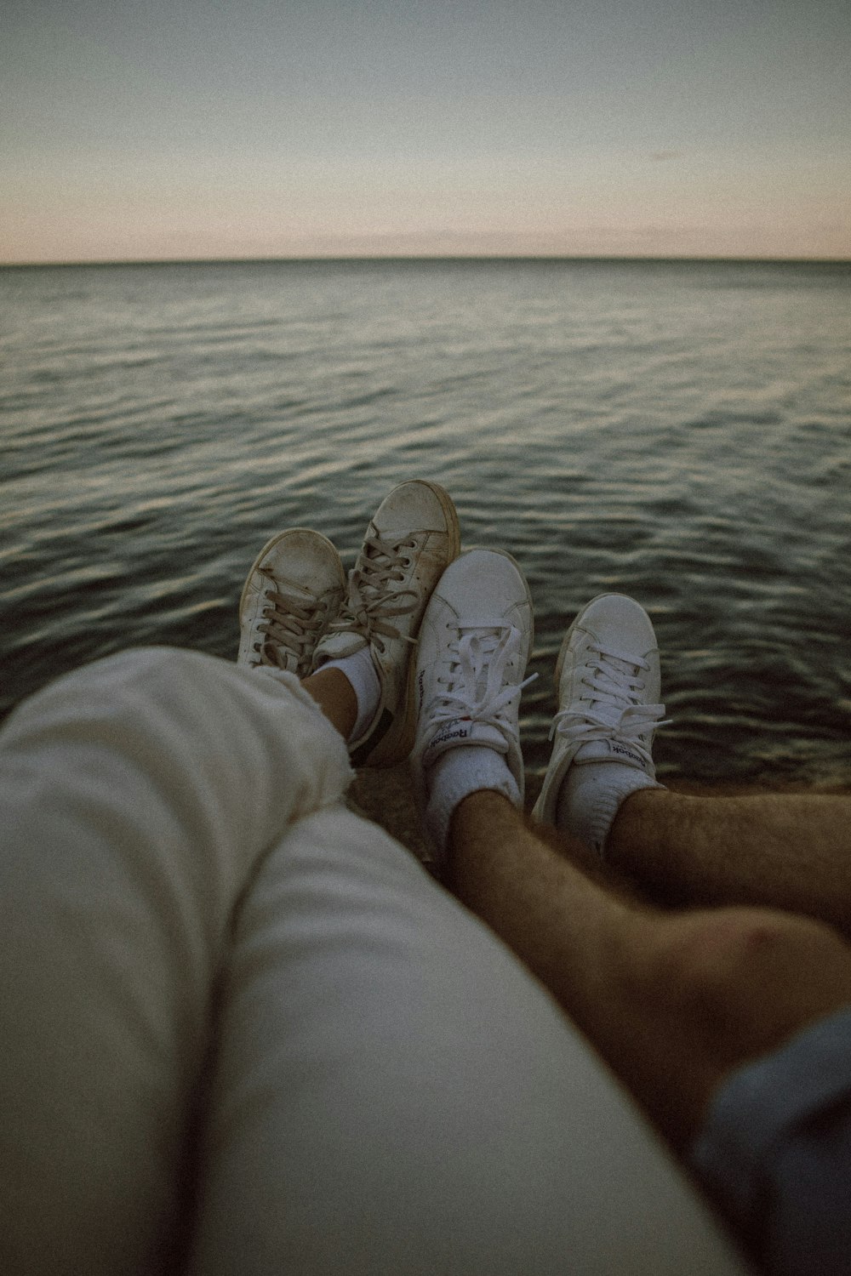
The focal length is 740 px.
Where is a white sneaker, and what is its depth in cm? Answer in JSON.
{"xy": [393, 609], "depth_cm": 70.5}
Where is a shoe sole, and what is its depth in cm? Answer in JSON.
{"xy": [408, 719], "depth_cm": 66.7}
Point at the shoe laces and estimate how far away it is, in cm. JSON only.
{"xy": [378, 589], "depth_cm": 72.6}
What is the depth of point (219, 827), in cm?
29.9
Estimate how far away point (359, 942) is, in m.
0.282
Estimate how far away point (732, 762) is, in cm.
72.2
